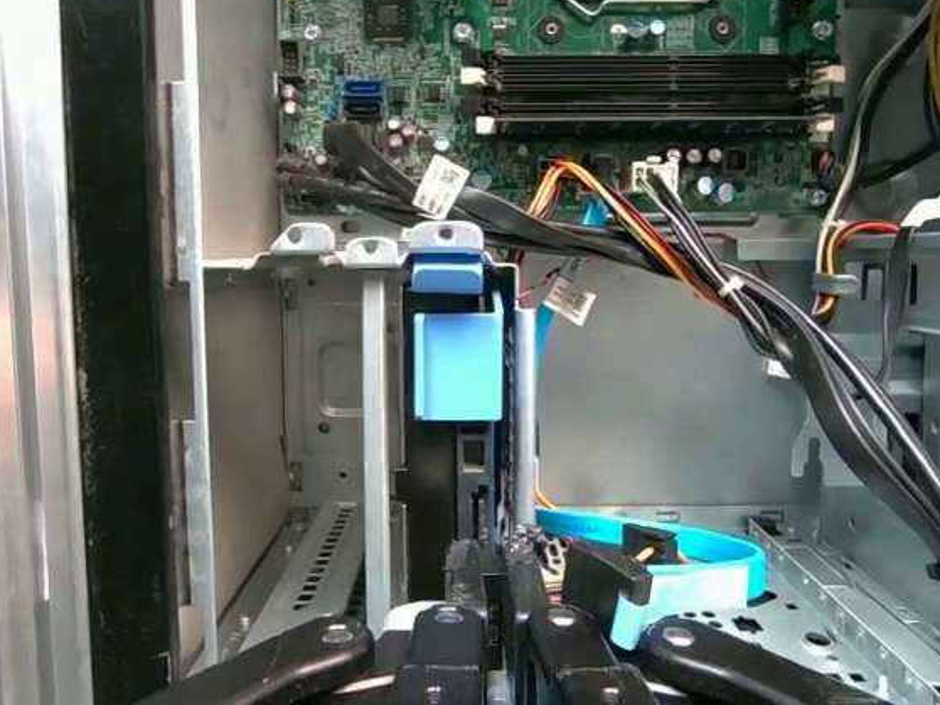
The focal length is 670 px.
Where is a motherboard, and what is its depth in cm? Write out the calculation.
Pixel: (632, 37)
Edges: (280, 58), (836, 58)
Apparent span = 836 - 280 = 556 px
Actual span: about 23.8 cm
Depth = focal length * actual span / apparent span = 670 * 23.8 / 556 = 28.7 cm
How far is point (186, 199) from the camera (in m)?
0.148
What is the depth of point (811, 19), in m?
0.288
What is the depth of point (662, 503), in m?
0.326
